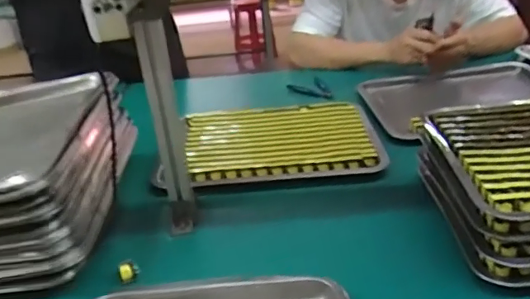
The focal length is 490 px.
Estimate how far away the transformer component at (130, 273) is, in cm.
57.3
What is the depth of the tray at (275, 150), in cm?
88.9
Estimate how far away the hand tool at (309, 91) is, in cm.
112.7
